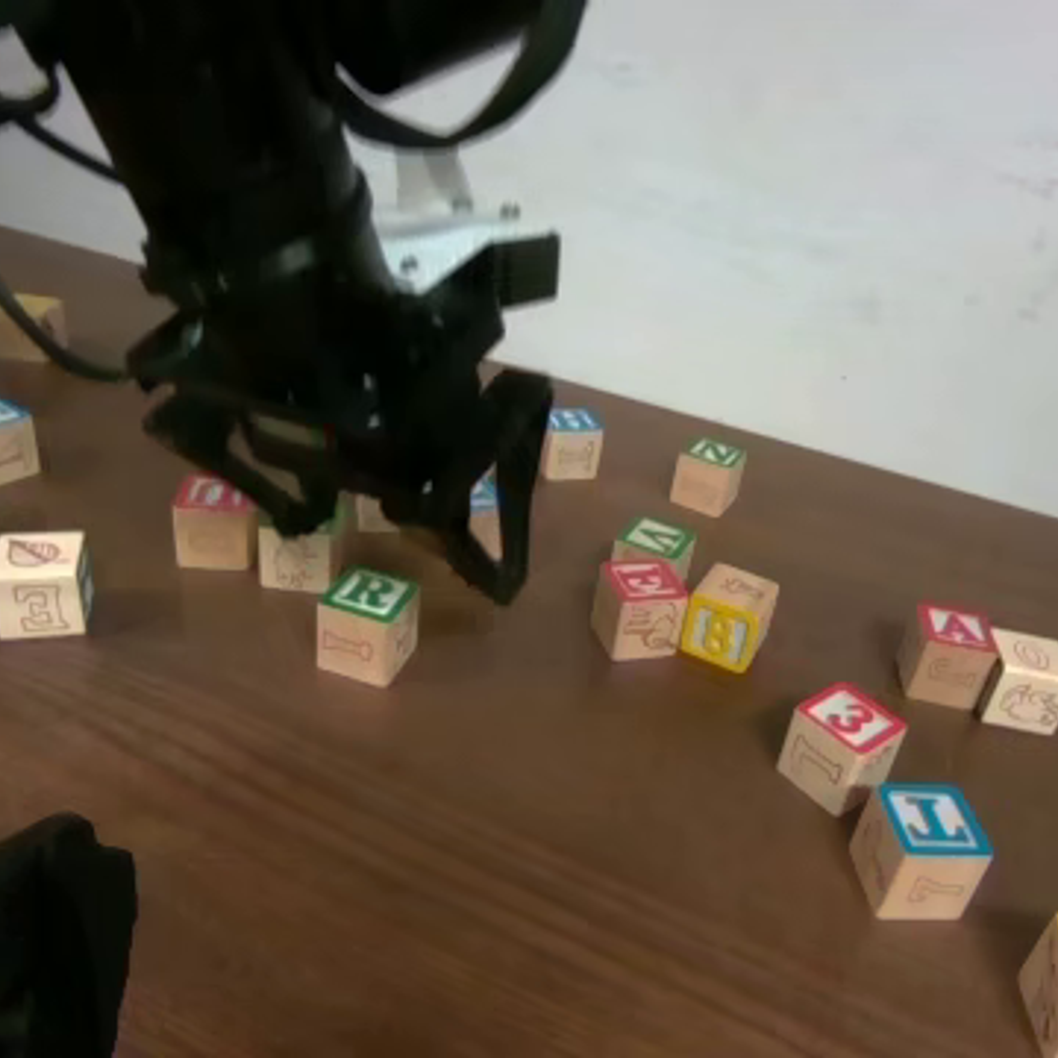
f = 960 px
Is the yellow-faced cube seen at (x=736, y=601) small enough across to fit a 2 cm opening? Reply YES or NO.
NO
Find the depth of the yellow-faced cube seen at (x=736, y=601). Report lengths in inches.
15.8
